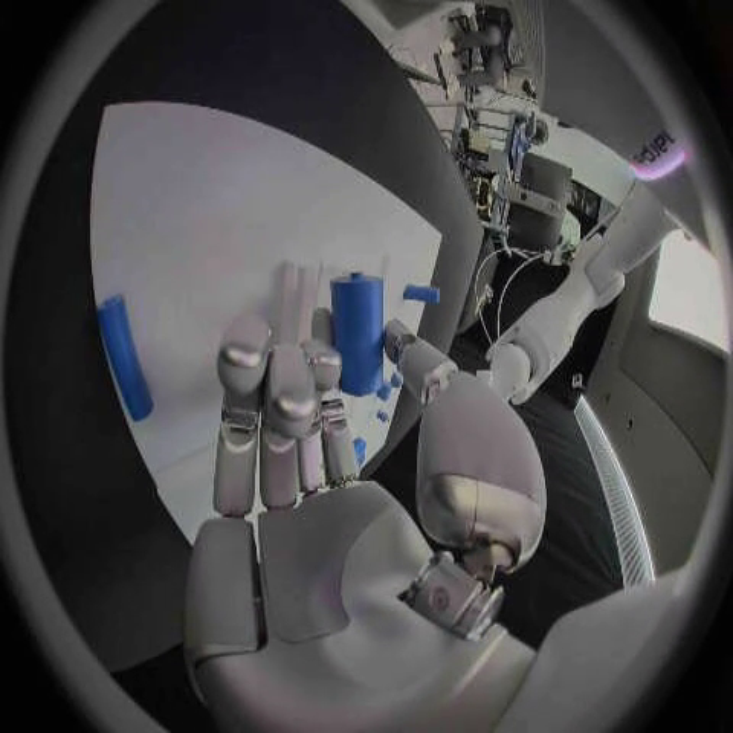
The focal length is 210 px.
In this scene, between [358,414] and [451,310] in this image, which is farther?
[451,310]

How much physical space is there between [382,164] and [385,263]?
0.278ft

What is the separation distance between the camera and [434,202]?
259mm

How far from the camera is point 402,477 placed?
93.8 centimetres

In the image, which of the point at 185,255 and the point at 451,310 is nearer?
the point at 185,255

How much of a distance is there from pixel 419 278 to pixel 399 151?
15.2 centimetres

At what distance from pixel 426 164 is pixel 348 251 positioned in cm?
16.2

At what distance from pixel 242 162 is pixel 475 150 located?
1428 millimetres

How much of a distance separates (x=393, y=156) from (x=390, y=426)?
1.374 feet

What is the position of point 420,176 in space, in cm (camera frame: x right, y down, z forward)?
(7.2, -18.9, 21.2)

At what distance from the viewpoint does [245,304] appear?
11.9 centimetres

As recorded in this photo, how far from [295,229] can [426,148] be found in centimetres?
20.4

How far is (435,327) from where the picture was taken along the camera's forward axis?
47.1 cm

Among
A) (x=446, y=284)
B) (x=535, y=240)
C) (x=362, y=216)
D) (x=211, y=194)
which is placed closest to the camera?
(x=211, y=194)

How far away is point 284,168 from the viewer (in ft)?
0.340

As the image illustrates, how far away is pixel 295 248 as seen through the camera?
0.133 m

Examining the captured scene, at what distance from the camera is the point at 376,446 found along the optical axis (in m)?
0.438

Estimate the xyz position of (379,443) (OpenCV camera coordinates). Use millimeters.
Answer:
(36, 142, 444)

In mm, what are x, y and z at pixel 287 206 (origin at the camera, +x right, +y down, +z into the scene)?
(-50, -83, 116)

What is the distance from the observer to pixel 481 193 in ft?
4.480

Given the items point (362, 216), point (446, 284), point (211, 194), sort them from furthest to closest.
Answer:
point (446, 284), point (362, 216), point (211, 194)

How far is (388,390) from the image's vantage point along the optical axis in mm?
298
